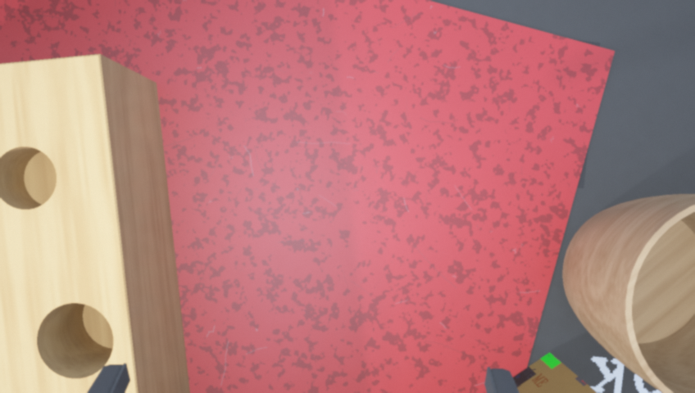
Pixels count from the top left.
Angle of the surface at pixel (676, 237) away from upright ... 90°
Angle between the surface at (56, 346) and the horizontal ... 90°
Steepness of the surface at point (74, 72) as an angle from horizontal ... 0°
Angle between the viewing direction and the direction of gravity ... 2°
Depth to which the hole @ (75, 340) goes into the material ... 0.034 metres
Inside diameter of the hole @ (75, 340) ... 0.025 metres
